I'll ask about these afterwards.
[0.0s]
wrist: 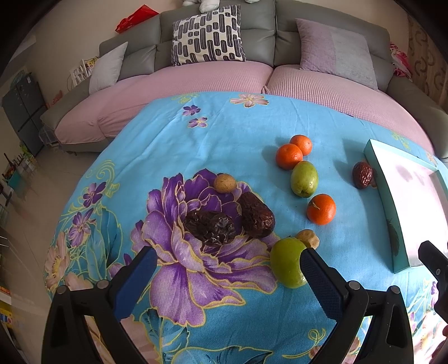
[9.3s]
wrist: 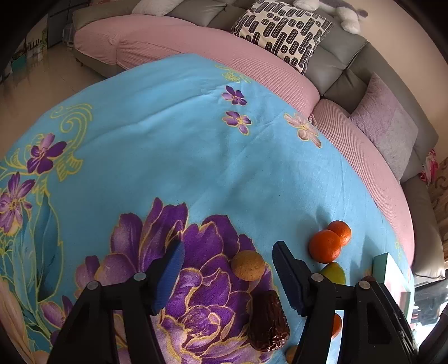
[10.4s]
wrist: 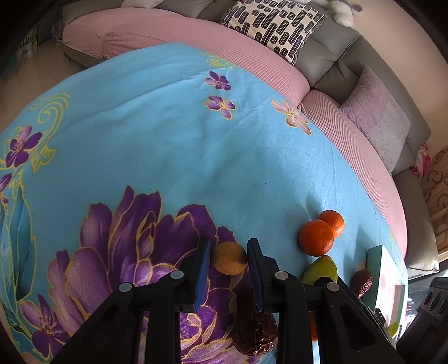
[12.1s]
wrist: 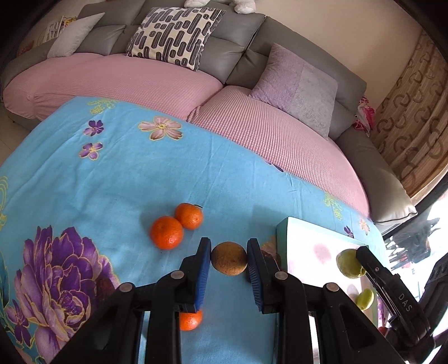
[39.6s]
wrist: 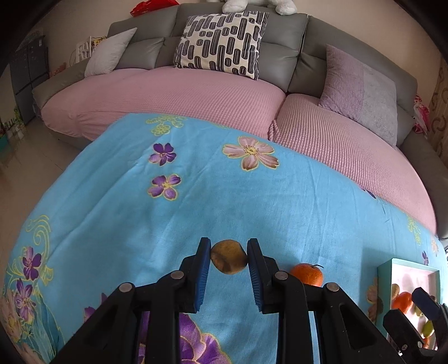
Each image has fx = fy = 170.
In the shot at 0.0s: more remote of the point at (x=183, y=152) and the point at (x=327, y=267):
point at (x=183, y=152)
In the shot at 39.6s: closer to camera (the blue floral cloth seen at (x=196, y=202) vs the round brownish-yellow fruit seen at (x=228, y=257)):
round brownish-yellow fruit
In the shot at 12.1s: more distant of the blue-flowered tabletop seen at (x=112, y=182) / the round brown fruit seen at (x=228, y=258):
blue-flowered tabletop
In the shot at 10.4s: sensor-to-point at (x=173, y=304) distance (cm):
5.9
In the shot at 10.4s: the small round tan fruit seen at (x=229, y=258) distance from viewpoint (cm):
10.6
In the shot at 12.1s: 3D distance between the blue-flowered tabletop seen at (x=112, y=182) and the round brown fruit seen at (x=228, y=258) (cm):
19.2
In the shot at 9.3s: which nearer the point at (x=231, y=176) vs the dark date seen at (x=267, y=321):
dark date seen at (x=267, y=321)
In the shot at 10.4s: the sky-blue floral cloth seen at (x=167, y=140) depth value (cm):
14.0
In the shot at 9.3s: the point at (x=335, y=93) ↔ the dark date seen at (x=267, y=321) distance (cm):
94.9
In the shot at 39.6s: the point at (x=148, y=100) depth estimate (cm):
38.3
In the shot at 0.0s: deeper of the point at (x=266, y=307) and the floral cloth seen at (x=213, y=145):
floral cloth seen at (x=213, y=145)
